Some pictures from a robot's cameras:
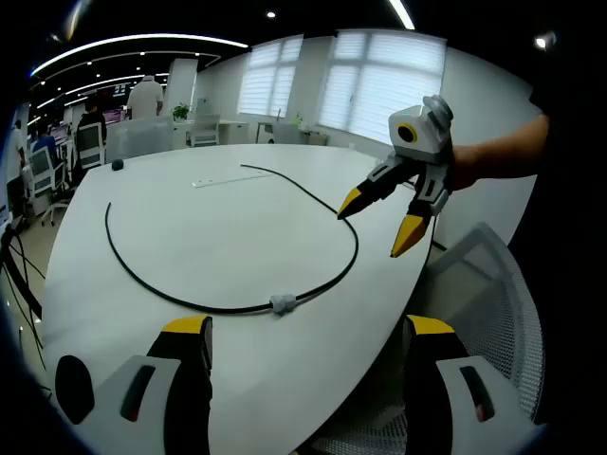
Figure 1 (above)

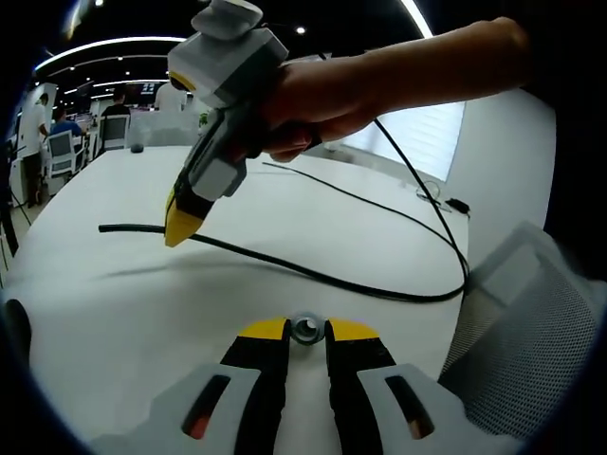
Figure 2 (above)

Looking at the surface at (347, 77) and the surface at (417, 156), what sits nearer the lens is the surface at (347, 77).
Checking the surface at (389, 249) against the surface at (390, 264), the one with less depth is the surface at (390, 264).
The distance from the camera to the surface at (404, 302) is twenty centimetres.
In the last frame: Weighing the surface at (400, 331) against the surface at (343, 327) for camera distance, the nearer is the surface at (343, 327).
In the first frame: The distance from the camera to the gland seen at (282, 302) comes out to twenty-four centimetres.
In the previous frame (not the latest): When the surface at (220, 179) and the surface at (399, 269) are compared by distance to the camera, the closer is the surface at (399, 269).
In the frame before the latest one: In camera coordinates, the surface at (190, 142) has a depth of two hundred eighty-one centimetres.
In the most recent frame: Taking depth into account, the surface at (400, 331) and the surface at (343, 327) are ten centimetres apart.
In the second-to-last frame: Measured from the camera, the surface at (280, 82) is three hundred eighteen centimetres away.
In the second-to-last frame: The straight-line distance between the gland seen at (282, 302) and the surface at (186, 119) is four hundred eighteen centimetres.
